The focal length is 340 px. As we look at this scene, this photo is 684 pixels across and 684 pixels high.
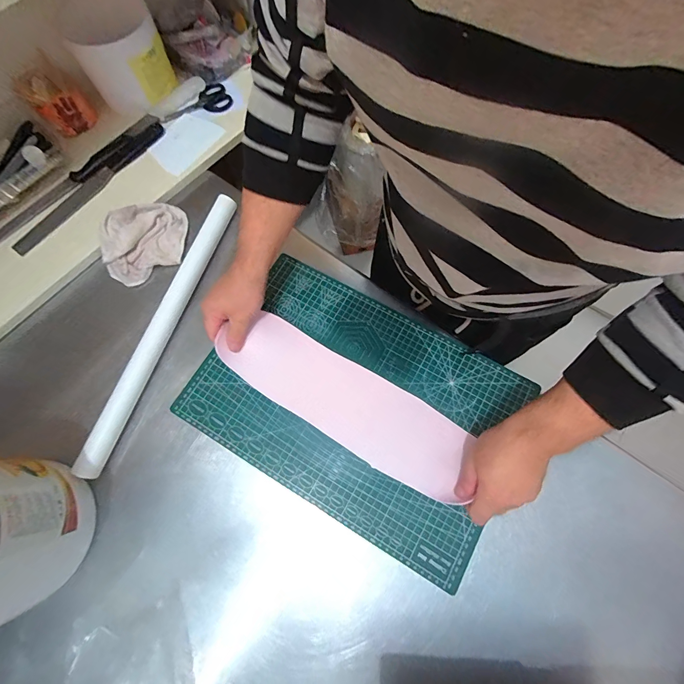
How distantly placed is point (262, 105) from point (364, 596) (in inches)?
22.63

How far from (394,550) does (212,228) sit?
546 mm

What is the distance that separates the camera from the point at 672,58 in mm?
137

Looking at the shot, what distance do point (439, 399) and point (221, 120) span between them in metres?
0.642

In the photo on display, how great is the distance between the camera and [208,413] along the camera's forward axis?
484 millimetres

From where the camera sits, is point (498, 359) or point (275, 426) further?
point (498, 359)

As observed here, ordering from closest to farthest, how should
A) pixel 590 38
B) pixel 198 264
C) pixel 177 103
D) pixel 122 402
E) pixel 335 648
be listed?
pixel 590 38 < pixel 335 648 < pixel 122 402 < pixel 198 264 < pixel 177 103

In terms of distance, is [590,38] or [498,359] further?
[498,359]

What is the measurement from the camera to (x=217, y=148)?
62.6 centimetres

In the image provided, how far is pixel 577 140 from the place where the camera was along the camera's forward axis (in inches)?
6.97

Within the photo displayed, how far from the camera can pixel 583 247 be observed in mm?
210

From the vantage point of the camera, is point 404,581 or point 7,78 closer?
point 404,581

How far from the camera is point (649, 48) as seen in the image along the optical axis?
13.4cm

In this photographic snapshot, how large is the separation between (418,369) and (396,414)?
74mm

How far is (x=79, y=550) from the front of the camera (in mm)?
429

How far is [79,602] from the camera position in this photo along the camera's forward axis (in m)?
0.400

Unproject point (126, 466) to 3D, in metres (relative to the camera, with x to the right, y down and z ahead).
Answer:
(-0.298, 0.172, 0.468)

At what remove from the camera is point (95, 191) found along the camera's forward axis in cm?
58.9

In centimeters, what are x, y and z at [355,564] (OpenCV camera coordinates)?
(1.7, 28.4, 43.1)

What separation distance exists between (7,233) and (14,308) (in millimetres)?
141

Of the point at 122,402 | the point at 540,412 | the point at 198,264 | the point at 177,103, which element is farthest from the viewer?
the point at 177,103

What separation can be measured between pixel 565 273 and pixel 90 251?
2.162 feet

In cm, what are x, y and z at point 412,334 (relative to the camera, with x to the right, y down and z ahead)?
(10.7, -1.2, 51.4)
